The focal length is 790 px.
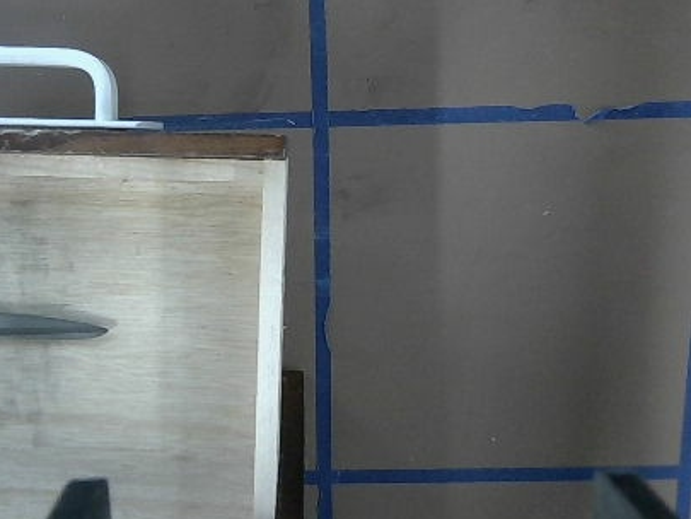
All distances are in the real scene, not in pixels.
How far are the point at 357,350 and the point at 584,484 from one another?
6.99 inches

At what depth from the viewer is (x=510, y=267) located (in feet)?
1.66

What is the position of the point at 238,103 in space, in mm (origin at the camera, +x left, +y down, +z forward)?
(65, -95, 472)

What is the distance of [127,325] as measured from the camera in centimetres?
37.8

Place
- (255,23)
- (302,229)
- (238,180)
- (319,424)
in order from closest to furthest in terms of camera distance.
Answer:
(238,180)
(255,23)
(302,229)
(319,424)

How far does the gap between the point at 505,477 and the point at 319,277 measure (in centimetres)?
18.5

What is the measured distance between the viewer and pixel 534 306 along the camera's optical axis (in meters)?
0.51

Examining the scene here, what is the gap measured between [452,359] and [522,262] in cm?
7.7

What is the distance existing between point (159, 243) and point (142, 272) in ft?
0.05

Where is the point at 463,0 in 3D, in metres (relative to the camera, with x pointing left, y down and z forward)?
(-0.070, -0.153, 0.461)

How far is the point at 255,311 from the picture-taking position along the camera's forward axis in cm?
38.3

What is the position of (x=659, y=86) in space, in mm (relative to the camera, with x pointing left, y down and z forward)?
(-188, -104, 479)

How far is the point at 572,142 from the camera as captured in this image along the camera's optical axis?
1.596ft

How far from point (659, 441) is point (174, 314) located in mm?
343

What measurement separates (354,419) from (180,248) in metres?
0.21

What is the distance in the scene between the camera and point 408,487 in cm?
54.5

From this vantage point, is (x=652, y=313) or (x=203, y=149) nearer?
(x=203, y=149)

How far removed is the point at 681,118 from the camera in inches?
19.10

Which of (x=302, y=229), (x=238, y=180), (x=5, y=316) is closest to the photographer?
(x=238, y=180)

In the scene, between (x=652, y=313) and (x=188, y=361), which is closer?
(x=188, y=361)

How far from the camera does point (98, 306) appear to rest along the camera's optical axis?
0.38 m

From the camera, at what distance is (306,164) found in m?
0.48

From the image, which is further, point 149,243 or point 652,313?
point 652,313
